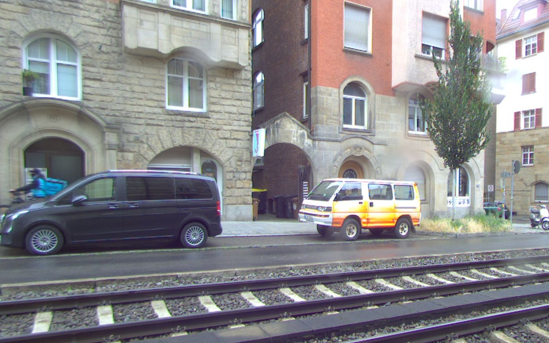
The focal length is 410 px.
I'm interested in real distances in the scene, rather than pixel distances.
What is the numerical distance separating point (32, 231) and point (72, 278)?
4.14ft

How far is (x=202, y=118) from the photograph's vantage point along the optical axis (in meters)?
15.9

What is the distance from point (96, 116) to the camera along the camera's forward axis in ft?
46.6

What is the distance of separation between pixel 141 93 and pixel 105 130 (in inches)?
69.0

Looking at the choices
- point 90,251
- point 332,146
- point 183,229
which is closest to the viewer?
point 90,251

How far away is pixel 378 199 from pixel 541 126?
30004mm

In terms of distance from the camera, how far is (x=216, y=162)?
1680cm

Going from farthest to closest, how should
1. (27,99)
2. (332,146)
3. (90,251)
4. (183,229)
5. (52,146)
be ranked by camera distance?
(332,146), (52,146), (27,99), (183,229), (90,251)

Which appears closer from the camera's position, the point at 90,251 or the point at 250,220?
the point at 90,251

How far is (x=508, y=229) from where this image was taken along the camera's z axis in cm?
1612

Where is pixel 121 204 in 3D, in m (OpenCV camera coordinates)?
(-3.56, 0.77, 10.27)

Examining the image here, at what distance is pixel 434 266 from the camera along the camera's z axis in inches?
324

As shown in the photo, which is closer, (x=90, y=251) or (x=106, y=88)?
(x=90, y=251)

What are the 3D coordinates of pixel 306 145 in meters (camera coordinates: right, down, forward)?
(1.42, -1.08, 17.70)

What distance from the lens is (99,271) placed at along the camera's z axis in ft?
32.5

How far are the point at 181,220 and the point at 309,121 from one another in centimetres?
911

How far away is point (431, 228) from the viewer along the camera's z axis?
15.1 metres

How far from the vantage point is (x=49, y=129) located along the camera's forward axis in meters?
14.1

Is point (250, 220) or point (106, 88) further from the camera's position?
point (250, 220)

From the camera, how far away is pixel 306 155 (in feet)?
58.6

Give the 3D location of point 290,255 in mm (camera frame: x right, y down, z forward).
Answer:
(370, 1824, 9224)

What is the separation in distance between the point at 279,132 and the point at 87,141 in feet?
22.4

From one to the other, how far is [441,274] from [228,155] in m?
10.2
